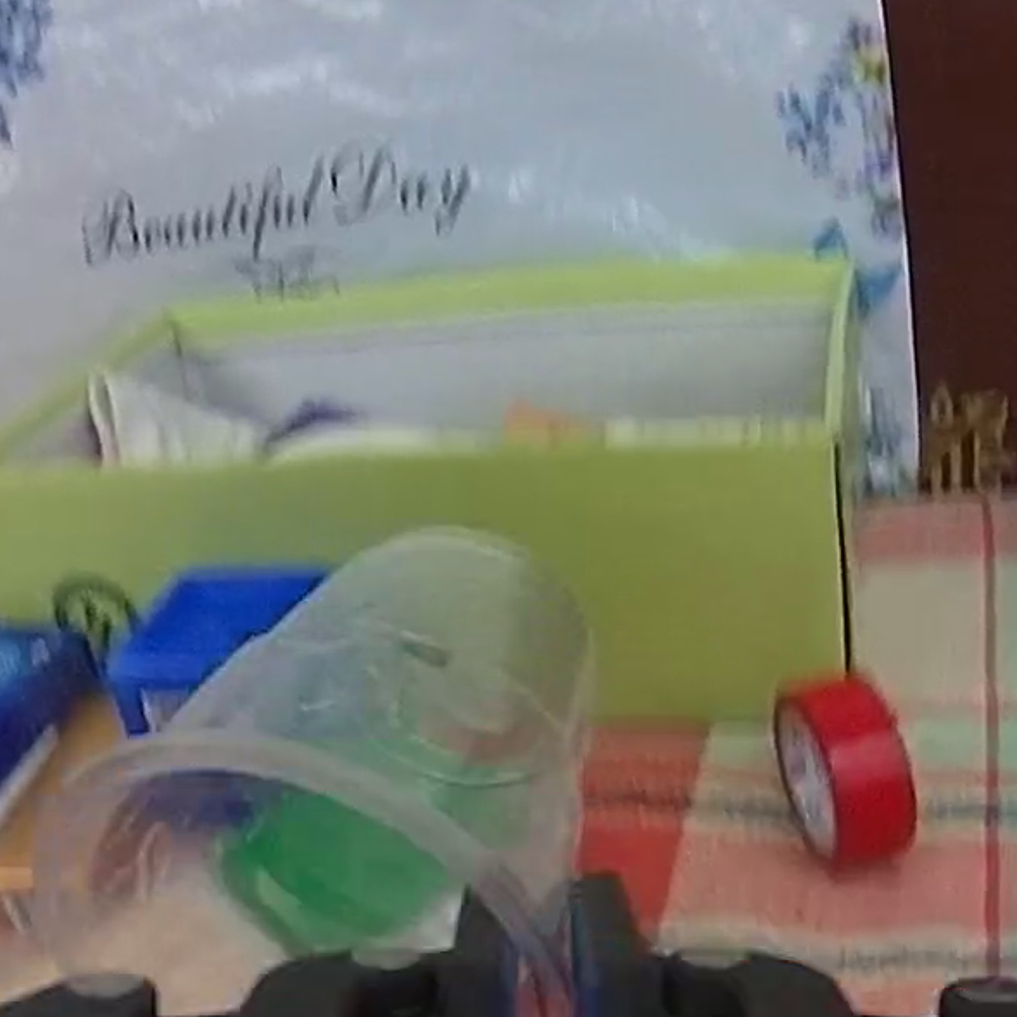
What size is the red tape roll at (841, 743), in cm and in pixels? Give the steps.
Actual span: about 4.5 cm
Edge pixels: (825, 679), (866, 864)
Span in the image = sqrt((866 - 825)^2 + (864 - 679)^2) = 189 px
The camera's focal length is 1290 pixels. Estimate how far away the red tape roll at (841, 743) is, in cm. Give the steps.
Depth = focal length * actual span / span in the image = 1290 * 4.5 / 189 = 30.7 cm
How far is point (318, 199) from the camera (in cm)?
47.9
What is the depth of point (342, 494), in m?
0.348
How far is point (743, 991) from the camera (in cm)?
9.5
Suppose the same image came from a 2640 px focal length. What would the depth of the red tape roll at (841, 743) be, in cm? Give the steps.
Depth = focal length * actual span / span in the image = 2640 * 4.5 / 189 = 62.9 cm
